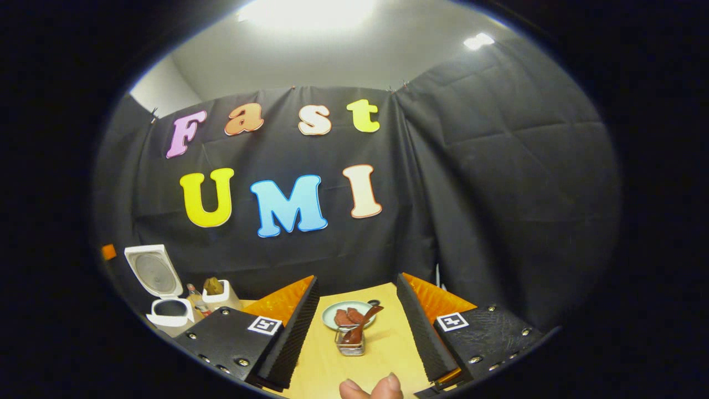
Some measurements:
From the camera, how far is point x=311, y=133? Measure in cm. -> about 89.5 centimetres
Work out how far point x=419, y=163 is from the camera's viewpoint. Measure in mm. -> about 972 millimetres
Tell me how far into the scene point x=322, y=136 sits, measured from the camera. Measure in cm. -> about 91.9 centimetres
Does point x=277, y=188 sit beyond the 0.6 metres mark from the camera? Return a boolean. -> true
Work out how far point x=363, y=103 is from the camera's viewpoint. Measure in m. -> about 1.053 metres
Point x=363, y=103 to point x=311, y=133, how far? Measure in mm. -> about 480 millimetres
